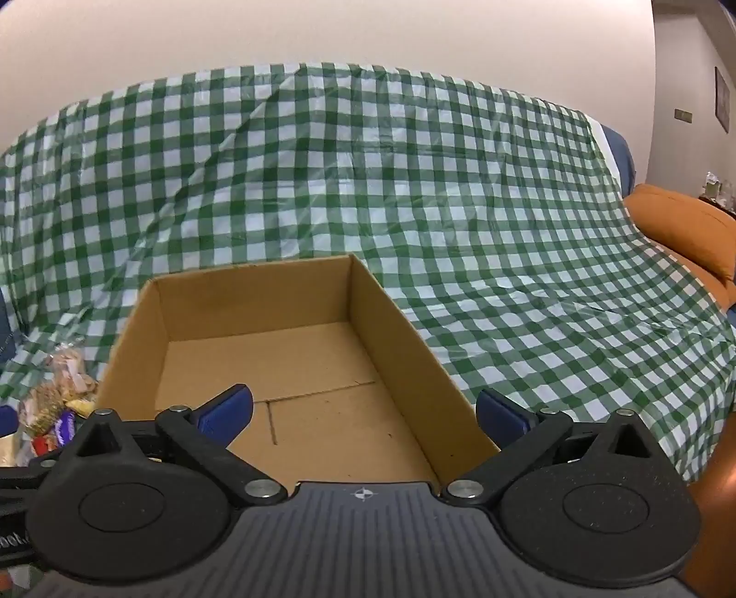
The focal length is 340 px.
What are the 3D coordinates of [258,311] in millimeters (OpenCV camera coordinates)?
(-144, 4, 452)

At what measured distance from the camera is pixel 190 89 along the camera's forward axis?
50.7 cm

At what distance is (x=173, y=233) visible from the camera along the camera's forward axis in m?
0.549

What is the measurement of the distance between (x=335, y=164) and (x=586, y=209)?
70.7cm

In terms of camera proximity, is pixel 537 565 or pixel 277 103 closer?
pixel 537 565

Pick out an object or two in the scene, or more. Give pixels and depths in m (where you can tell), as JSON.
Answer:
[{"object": "orange cushion", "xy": [685, 229]}, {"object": "checked cloth", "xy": [506, 257], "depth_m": 0.713}]

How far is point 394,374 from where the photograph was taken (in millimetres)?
364

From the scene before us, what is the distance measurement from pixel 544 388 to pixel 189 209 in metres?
0.661

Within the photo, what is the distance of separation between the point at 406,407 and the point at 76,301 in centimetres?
64.9

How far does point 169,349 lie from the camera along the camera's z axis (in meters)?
0.421

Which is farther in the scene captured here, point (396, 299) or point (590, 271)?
point (590, 271)

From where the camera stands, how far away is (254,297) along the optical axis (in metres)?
0.440

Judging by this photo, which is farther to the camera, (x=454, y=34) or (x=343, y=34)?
(x=454, y=34)

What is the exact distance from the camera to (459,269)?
0.676 metres

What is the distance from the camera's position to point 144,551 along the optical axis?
0.034m

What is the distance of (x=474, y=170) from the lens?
722 millimetres

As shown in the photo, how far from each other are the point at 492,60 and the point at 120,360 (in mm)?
1110

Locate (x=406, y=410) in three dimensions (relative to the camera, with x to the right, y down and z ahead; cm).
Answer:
(4.2, 10.4, 33.8)
